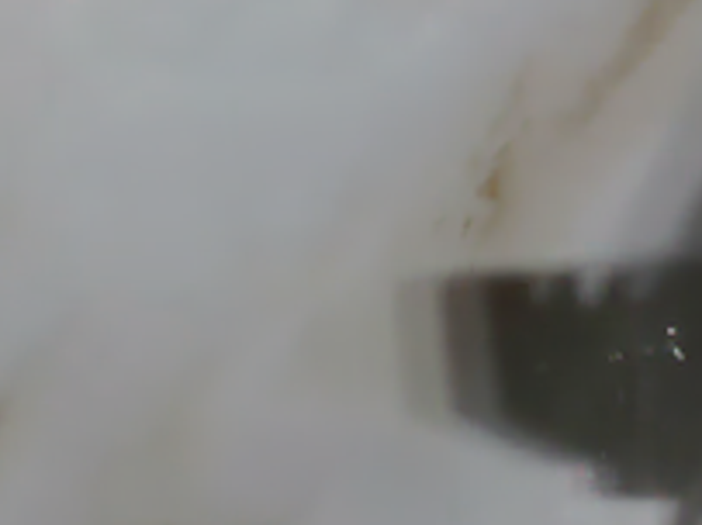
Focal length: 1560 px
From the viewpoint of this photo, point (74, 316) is 31.0 centimeters away.
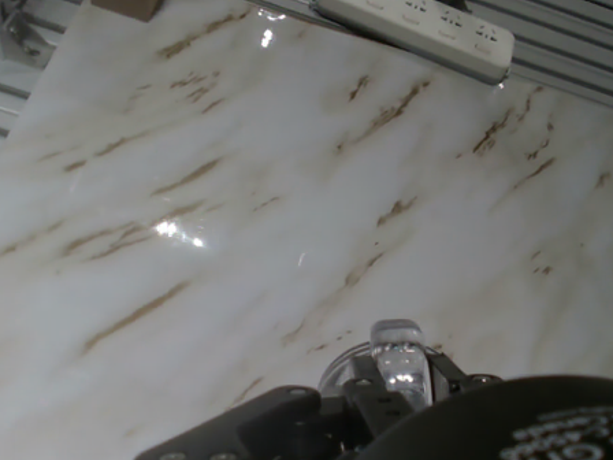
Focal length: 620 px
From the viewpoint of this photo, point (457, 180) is 59.9 centimeters away.
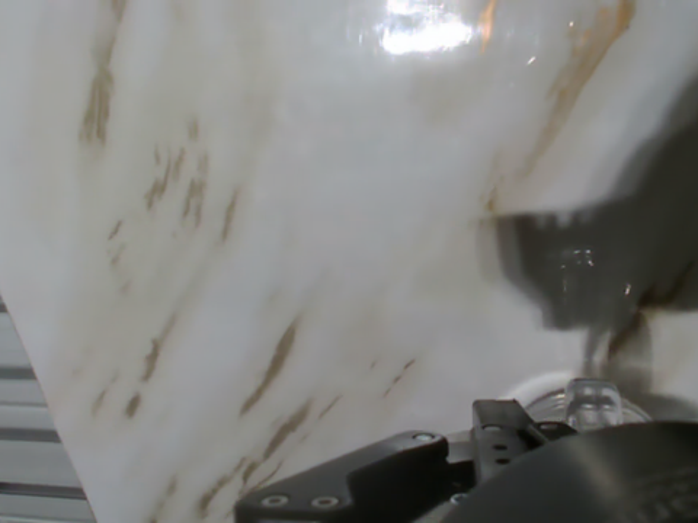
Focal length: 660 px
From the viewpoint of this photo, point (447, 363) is 31.8 centimeters away.
